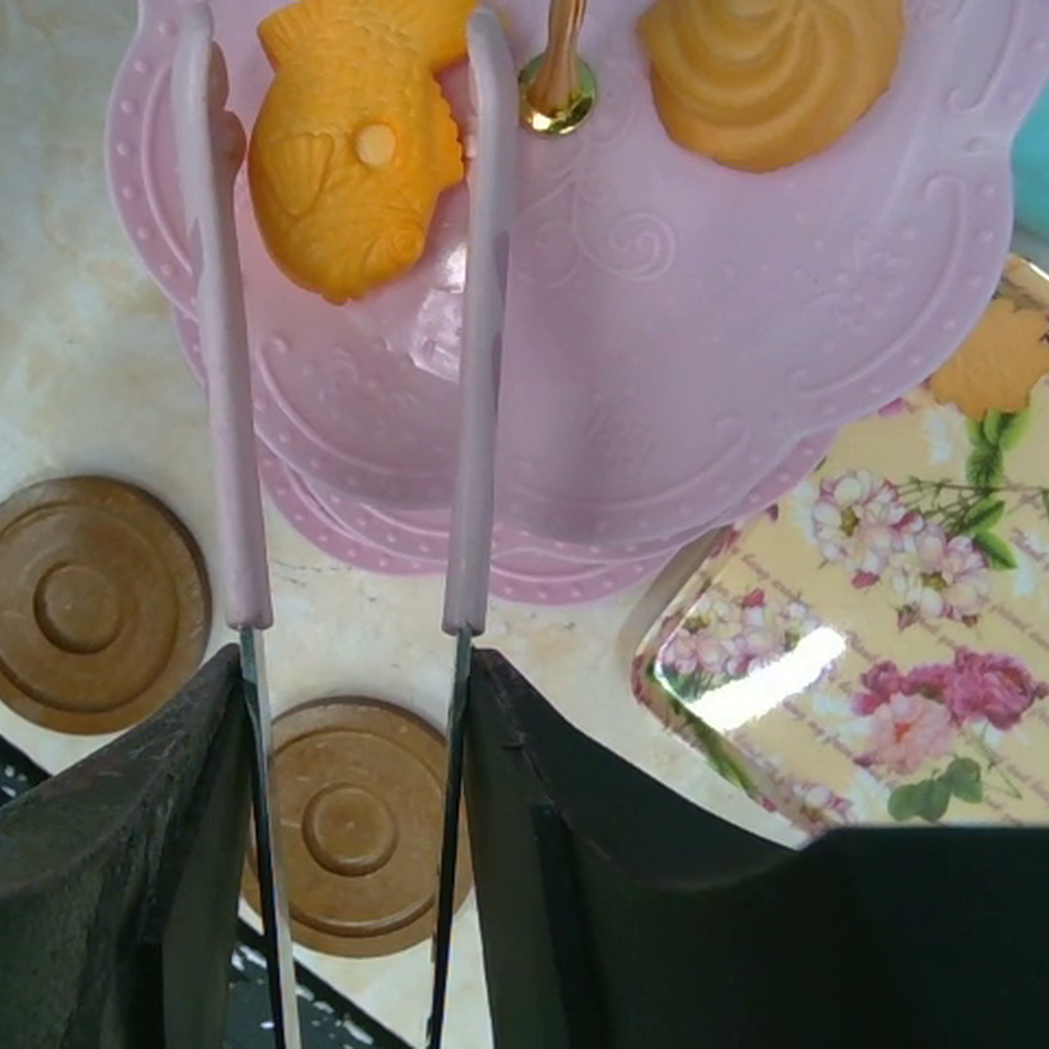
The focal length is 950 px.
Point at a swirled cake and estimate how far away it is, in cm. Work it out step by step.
Pixel: (770, 66)
Edge pixels: (652, 86), (888, 86)
Size in the image = 888 - 652 = 236 px
Real size: about 3.8 cm
Distance from the camera = focal length * real size / size in the image = 950 * 3.8 / 236 = 15.3 cm
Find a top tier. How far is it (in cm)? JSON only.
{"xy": [687, 328], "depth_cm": 16.7}
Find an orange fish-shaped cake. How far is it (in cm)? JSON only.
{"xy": [348, 143], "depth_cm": 15.4}
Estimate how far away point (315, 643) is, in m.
0.394
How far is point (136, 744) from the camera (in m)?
0.102
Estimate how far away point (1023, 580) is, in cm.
35.1
